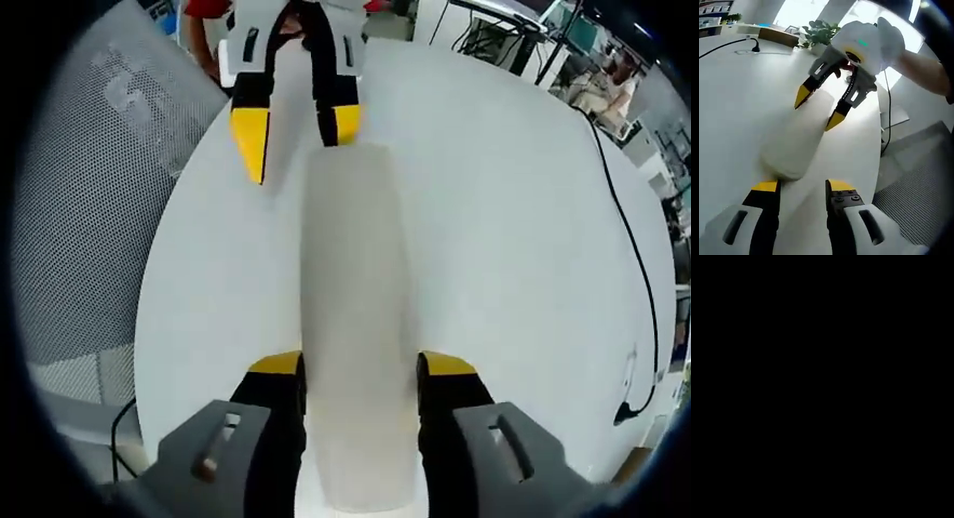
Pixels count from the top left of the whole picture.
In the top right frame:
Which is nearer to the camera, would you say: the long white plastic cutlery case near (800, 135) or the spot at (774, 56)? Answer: the long white plastic cutlery case near (800, 135)
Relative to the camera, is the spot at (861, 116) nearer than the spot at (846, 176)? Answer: no
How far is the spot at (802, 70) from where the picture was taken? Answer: approx. 0.397 m
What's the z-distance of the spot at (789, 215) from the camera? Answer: approx. 0.097 m
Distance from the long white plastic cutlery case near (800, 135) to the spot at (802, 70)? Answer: approx. 0.347 m
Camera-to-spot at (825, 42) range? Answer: approx. 0.721 m
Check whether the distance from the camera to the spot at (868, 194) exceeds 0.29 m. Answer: no
